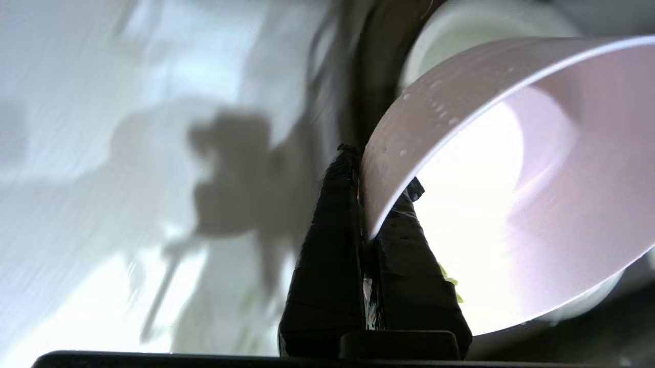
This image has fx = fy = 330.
Prompt: Looking at this photo, what's the depth of pixel (496, 276) (millimeters)? Leave out the unit.
Response: 176

Prompt: Please tell me the depth of pixel (480, 268) as seen from the camera. Use millimeters. Leave out the unit.
Response: 180

Prompt: In three-dimensional space, how far apart are pixel (480, 268) and pixel (496, 276) (millimeters)? Leave out the unit.
Response: 8

